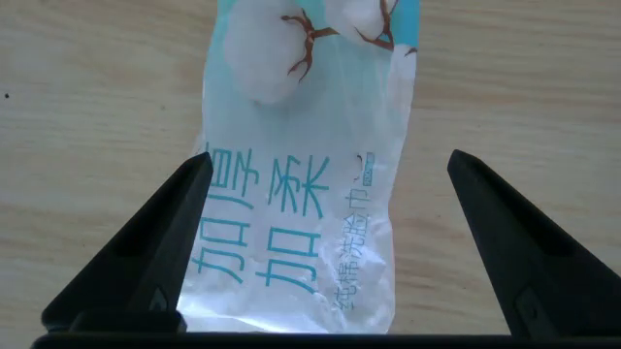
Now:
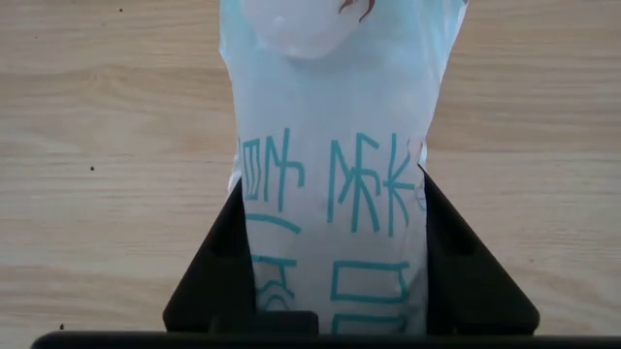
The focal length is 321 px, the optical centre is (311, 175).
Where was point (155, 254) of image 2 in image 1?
[72, 188]
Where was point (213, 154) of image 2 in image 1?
[139, 90]
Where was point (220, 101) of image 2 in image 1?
[149, 34]
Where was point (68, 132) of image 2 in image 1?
out of view
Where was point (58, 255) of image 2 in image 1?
out of view
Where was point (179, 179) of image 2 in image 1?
[102, 114]
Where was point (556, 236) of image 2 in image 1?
hidden
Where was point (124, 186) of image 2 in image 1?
[42, 117]
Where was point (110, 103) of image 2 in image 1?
[28, 25]
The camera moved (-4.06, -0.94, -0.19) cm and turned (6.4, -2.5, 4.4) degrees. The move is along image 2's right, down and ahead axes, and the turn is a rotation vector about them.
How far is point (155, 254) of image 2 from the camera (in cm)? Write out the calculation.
Same point in image 1: (72, 188)
Lens distortion: small
With the camera's turn undone = (72, 188) rotated by (-6.4, 2.5, -4.4) degrees = (93, 241)
Disparity in x = 93 − 155 = -62 px
Pixels from centre = 93 − 311 = -218 px
Depth = (focal length × move right − pixels from centre × move ahead) ÷ disparity = (321 × (-4.06) − (-218) × (-0.19)) ÷ (-62) = (-1303.26 − 41.42) ÷ (-62) = -1344.68 ÷ (-62) = 21.7 cm
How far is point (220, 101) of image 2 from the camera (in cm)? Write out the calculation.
Same point in image 1: (149, 34)
Lens distortion: small
With the camera's turn undone = (149, 34) rotated by (-6.4, 2.5, -4.4) degrees = (164, 89)
Disparity in x = 164 − 220 = -56 px
Pixels from centre = 164 − 311 = -147 px
Depth = (focal length × move right − pixels from centre × move ahead) ÷ disparity = (321 × (-4.06) − (-147) × (-0.19)) ÷ (-56) = (-1303.26 − 27.93) ÷ (-56) = -1331.19 ÷ (-56) = 23.8 cm
